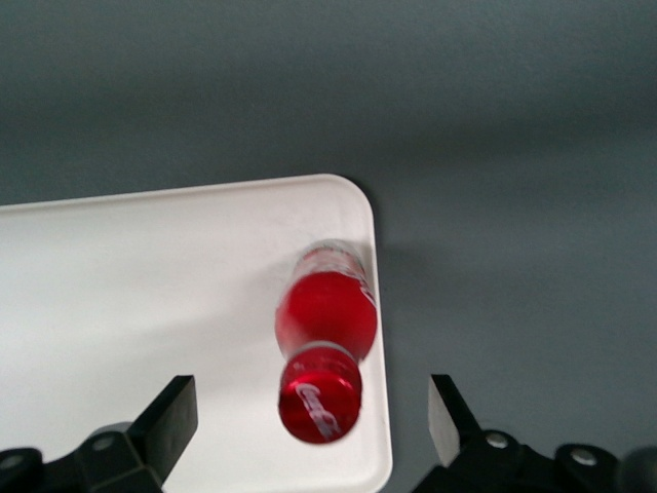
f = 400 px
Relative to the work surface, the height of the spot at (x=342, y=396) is 0.188 m.
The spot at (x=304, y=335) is 0.137 m above the work surface.
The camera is 0.297 m above the work surface.
